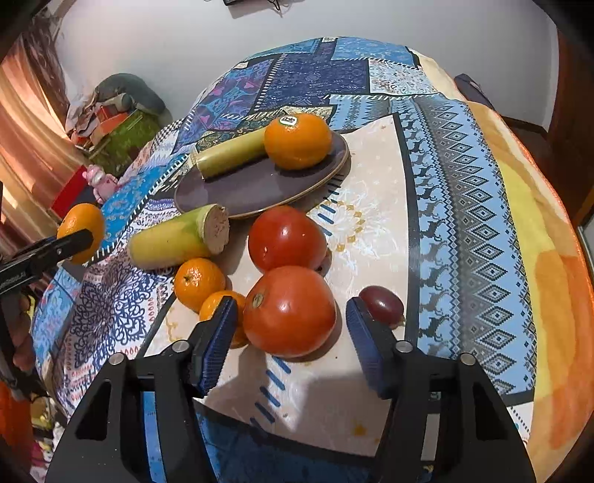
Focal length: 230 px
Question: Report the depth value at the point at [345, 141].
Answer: 22.0 cm

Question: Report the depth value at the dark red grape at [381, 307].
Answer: 10.9 cm

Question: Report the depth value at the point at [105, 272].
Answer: 21.5 cm

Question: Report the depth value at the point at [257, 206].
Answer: 20.0 cm

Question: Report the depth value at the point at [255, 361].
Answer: 12.0 cm

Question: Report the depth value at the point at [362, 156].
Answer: 20.4 cm

